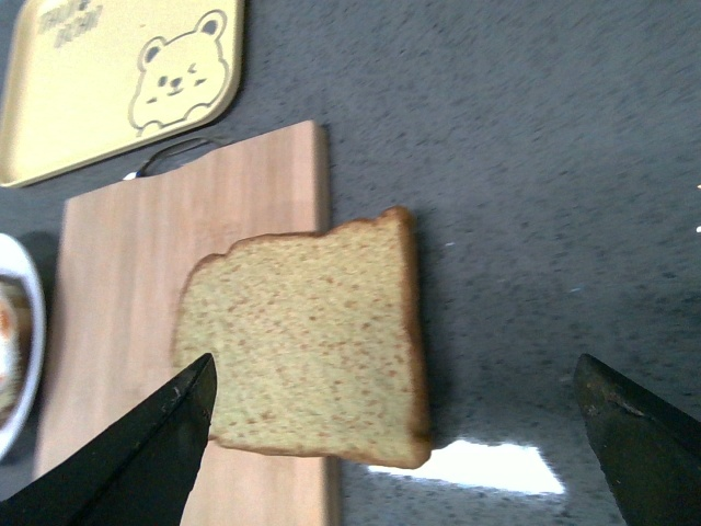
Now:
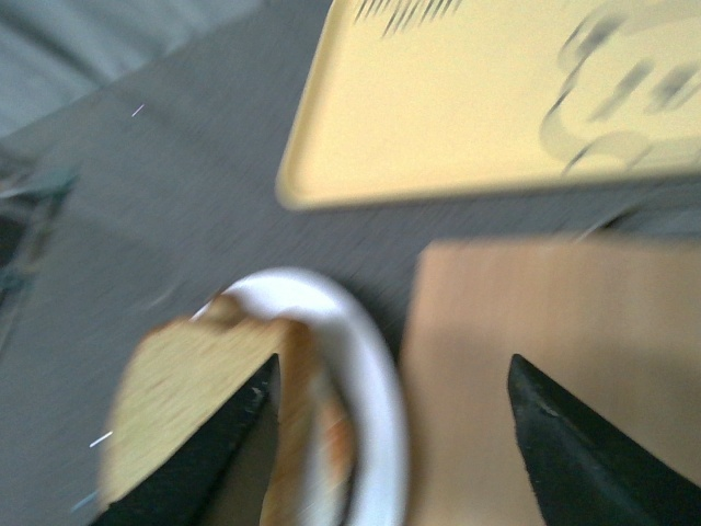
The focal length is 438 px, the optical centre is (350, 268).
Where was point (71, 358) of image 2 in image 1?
out of view
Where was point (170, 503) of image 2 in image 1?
on the gripper
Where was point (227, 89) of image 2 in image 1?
out of view
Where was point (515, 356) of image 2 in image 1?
on the gripper
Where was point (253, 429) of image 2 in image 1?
on the gripper
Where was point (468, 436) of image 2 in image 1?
[64, 333]
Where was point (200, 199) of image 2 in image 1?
out of view
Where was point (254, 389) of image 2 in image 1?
on the gripper
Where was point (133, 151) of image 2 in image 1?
out of view
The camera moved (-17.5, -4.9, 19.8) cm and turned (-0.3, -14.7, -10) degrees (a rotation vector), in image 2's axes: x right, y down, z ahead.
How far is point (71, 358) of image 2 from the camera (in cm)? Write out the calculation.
In image 1: out of view, so can't triangulate
Depth ≈ 47.6 cm
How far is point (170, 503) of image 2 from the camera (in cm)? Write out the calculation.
In image 1: it moves with the camera, so can't triangulate
Depth ≈ 5.9 cm
